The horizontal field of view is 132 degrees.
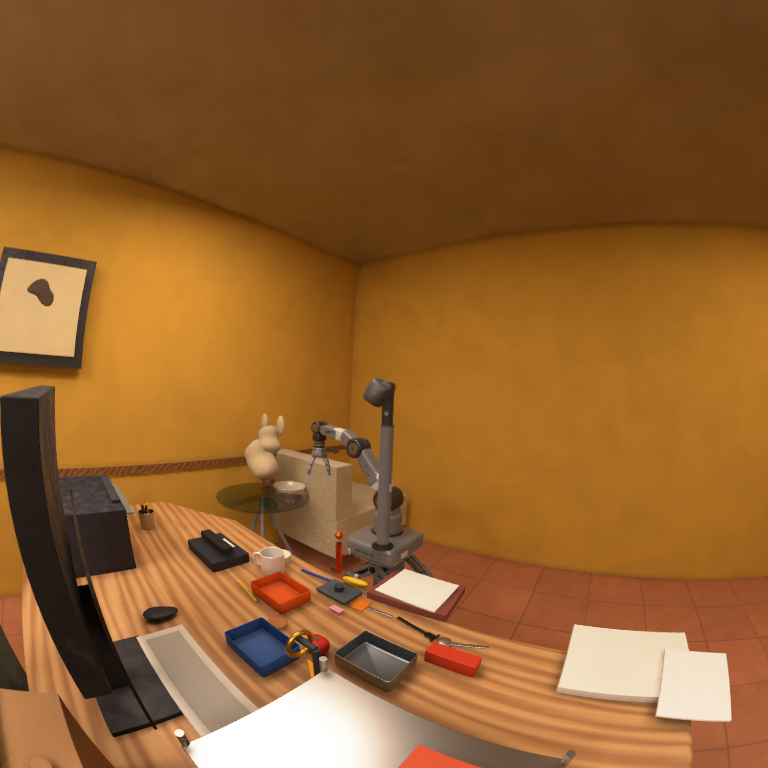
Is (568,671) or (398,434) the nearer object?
(568,671)

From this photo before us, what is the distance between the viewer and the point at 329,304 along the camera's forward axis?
3.439 metres

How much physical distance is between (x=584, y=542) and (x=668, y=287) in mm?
2206

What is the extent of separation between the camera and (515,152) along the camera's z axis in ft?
5.266

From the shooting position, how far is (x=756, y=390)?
1418 mm

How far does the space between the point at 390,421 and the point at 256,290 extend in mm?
2073

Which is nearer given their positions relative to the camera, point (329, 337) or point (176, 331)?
point (176, 331)

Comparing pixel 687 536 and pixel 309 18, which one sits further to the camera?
pixel 687 536

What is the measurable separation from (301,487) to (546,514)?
205.9 cm

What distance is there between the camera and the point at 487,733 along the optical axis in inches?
16.25

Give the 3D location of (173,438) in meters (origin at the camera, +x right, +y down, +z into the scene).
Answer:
(-1.553, 0.402, 2.103)

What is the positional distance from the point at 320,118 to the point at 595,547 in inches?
142.45

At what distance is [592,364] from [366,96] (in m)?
2.434

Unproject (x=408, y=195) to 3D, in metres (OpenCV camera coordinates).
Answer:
(0.187, -1.435, 2.260)

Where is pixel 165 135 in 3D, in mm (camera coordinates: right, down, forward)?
(-1336, -1520, 1324)

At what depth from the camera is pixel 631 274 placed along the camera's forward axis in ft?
6.891

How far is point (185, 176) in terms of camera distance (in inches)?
70.75

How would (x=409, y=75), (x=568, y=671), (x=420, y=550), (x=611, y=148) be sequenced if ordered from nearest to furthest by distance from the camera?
(x=568, y=671) < (x=409, y=75) < (x=611, y=148) < (x=420, y=550)

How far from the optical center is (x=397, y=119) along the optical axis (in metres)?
1.441

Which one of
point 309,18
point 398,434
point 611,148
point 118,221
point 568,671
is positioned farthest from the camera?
point 398,434

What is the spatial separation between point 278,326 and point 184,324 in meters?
0.917

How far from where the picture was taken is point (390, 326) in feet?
11.410

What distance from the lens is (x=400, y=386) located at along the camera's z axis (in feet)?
11.064
